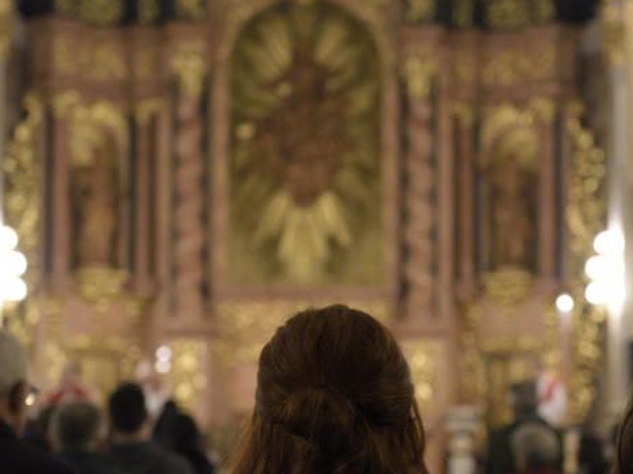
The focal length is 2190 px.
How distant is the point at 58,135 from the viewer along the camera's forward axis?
25.6m

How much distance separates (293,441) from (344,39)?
2297cm

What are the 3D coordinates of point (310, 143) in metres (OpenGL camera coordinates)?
(-0.06, 1.10, -25.82)

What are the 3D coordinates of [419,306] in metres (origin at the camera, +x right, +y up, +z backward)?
(1.21, -0.81, -25.49)

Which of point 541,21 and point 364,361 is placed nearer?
point 364,361

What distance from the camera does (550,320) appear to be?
83.2 ft

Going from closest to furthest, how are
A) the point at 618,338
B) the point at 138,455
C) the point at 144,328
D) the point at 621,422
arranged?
the point at 621,422
the point at 138,455
the point at 618,338
the point at 144,328

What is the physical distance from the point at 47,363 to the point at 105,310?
1104 millimetres

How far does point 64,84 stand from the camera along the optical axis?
25464 millimetres

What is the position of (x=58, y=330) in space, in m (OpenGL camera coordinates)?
(-2.97, -1.07, -25.30)

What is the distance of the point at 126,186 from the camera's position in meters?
26.1

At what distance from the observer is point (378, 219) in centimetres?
2576

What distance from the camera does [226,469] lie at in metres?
3.23

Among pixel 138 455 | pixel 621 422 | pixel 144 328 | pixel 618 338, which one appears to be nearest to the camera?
pixel 621 422

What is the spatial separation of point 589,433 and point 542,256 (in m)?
12.3

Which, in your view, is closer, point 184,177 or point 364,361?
point 364,361

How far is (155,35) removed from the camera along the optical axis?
26113mm

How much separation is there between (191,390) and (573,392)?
4.40 meters

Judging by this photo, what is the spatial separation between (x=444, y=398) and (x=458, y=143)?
312 centimetres

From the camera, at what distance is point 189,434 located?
10.4 meters

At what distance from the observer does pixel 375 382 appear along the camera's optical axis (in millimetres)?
3180

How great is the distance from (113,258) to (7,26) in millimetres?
5001

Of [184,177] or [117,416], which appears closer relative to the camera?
[117,416]
